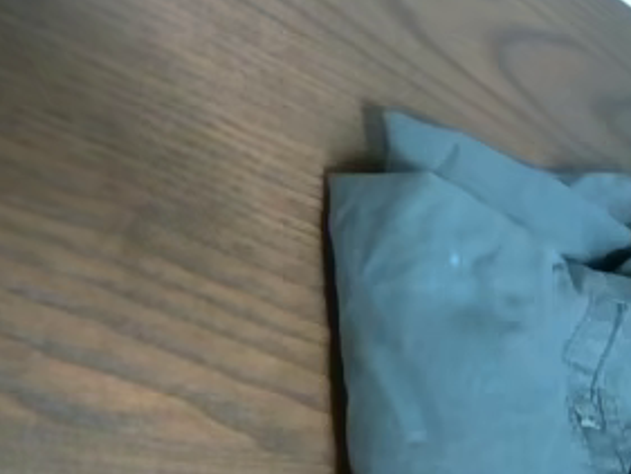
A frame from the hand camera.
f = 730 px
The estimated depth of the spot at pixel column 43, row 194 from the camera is 0.26 meters.
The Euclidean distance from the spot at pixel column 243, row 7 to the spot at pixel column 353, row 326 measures 0.15 meters.
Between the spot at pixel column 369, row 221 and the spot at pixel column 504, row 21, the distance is 0.20 meters.
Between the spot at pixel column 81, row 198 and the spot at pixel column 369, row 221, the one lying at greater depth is the spot at pixel column 369, row 221.
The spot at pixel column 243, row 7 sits 0.34 meters from the camera.
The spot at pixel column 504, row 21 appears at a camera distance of 0.46 meters.
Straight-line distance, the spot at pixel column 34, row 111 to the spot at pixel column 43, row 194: 0.03 meters.
